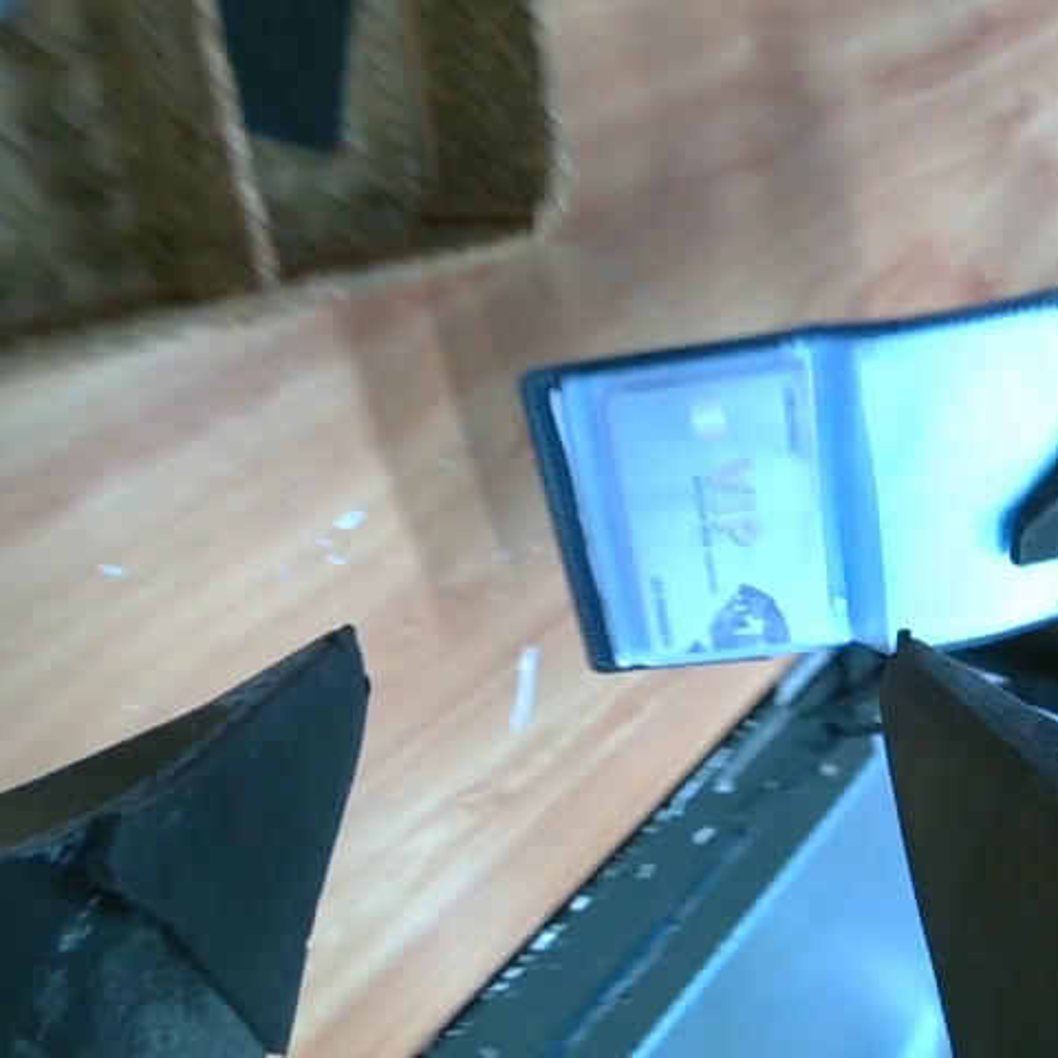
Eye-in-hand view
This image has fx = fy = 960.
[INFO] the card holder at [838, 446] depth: 25.1 centimetres.
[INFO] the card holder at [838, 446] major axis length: 13.7 centimetres.
